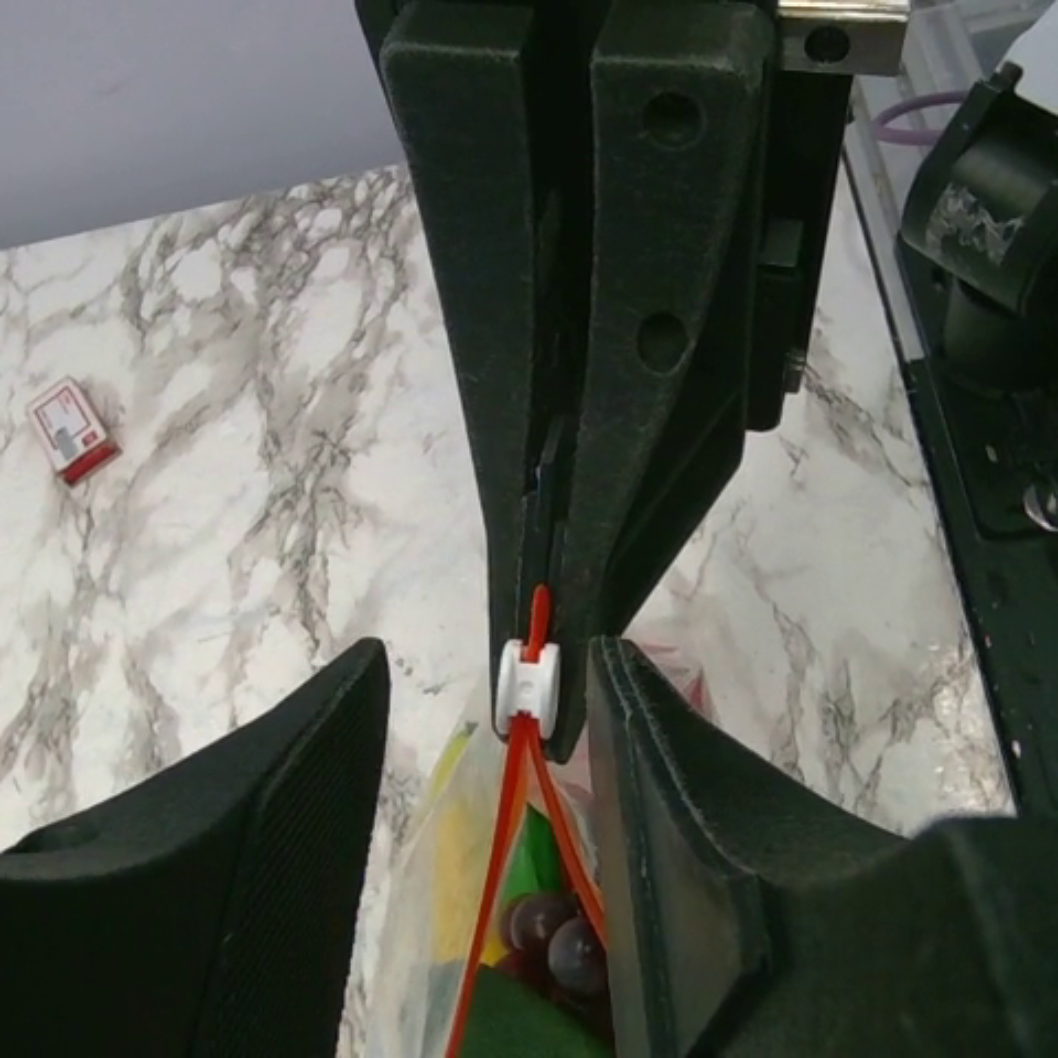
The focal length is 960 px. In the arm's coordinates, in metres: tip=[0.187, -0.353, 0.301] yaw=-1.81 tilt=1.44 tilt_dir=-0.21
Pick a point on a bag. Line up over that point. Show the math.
Bag: at (527, 964)
Where the gripper would land: (525, 716)
Gap right in the picture ≈ -0.032 m
Gap up in the picture ≈ -0.022 m
Picture right, in the arm's axes = (cos(yaw), sin(yaw)) = (cos(-1.81), sin(-1.81)) = (-0.237, -0.972)
Picture up, in the arm's axes = (-sin(yaw), cos(yaw)) = (0.972, -0.237)
Move = gap right * picture right + gap up * picture up = -0.032 * (-0.237, -0.972) + (-0.022) * (0.972, -0.237) = (-0.014, 0.036) m
New position = tip + move = (0.187, -0.353) + (-0.014, 0.036) = (0.173, -0.317) m
Distance to move = sqrt((-0.014)^2 + 0.036^2) = 0.039 m
Already lined up (within 0.02 m)? 0.039 >= 0.02, so no
